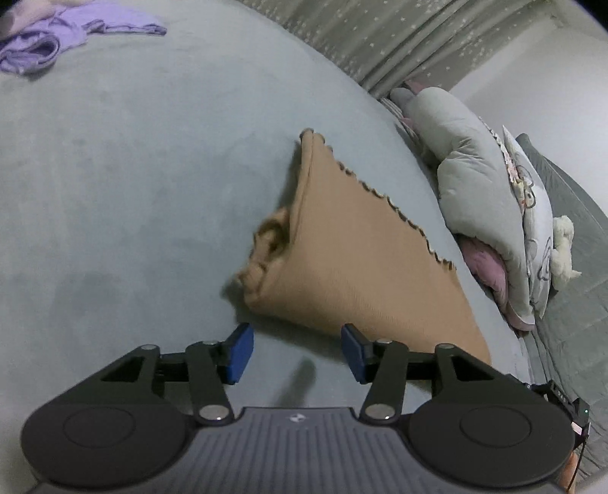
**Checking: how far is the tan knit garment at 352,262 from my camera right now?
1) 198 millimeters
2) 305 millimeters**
1

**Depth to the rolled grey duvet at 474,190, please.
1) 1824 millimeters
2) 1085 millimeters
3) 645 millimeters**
3

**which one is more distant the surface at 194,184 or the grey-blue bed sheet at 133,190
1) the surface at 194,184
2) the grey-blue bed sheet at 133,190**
1

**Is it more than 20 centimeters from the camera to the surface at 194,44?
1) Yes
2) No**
1

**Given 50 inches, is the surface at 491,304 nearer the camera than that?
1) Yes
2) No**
1

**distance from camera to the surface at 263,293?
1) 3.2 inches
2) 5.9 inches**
2

